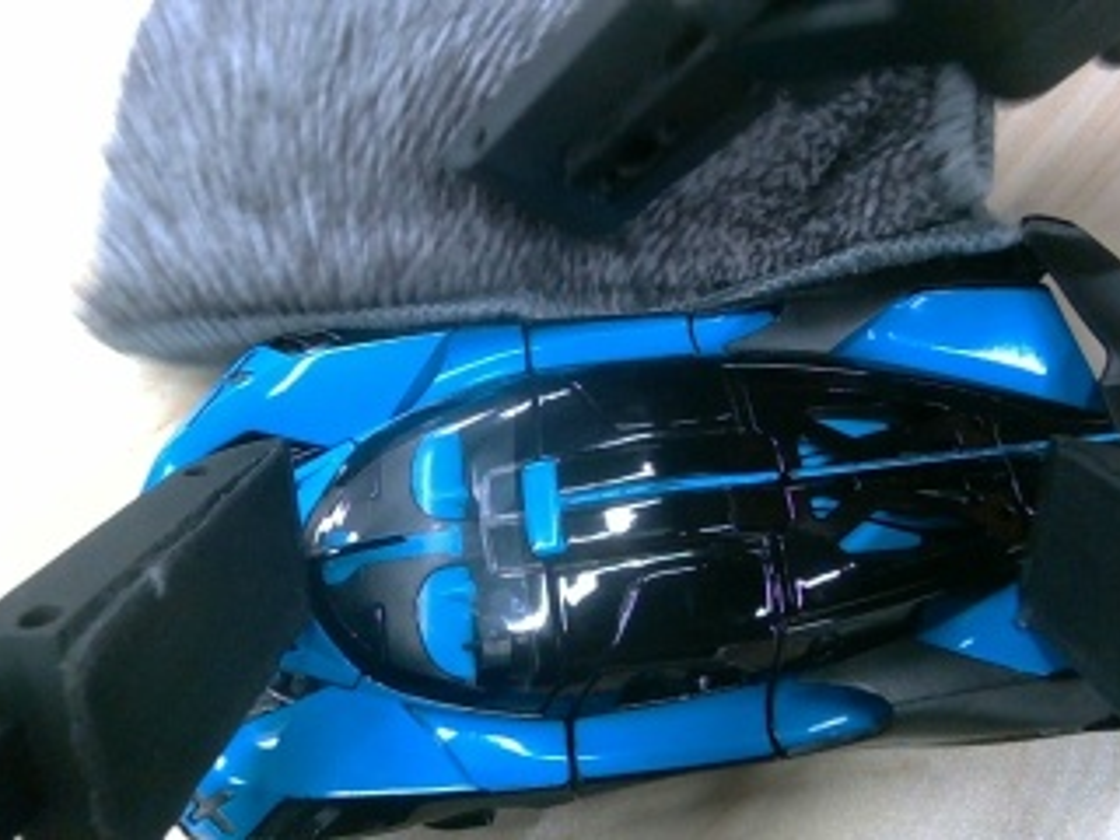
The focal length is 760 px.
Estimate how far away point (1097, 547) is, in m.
0.073
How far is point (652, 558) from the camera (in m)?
0.088
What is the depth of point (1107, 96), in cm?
16.7
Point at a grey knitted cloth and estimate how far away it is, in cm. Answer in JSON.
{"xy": [292, 218], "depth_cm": 10.9}
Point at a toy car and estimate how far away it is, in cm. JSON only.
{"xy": [666, 519], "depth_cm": 8.9}
